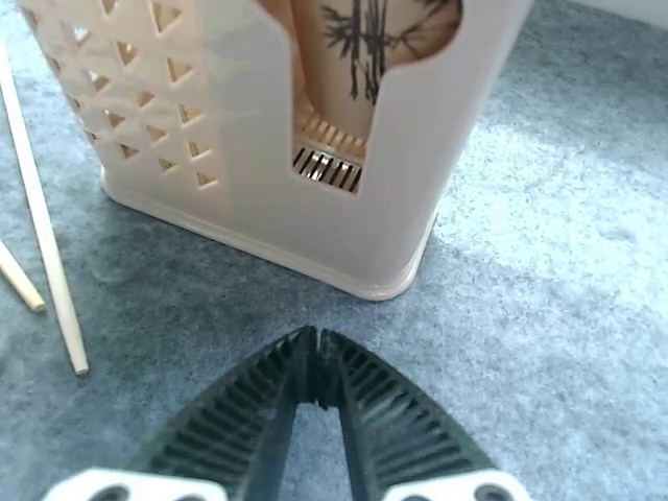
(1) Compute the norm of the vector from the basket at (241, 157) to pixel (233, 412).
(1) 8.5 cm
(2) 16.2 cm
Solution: 1
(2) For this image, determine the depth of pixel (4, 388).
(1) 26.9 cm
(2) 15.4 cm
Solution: 2
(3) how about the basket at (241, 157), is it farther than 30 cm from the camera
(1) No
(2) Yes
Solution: 1
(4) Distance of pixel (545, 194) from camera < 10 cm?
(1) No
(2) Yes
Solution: 1
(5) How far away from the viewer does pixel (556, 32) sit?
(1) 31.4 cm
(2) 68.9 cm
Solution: 1
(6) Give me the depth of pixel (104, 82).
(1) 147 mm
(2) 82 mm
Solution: 1
